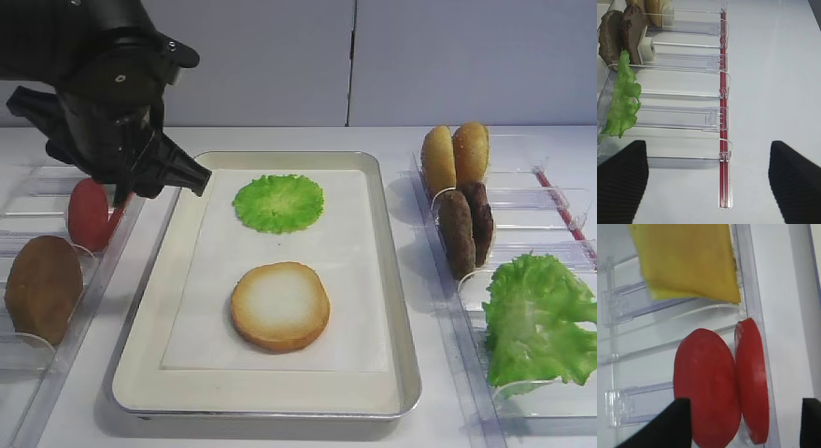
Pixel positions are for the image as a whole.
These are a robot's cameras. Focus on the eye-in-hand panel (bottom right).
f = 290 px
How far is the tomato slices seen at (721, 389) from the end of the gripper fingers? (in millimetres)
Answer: 91
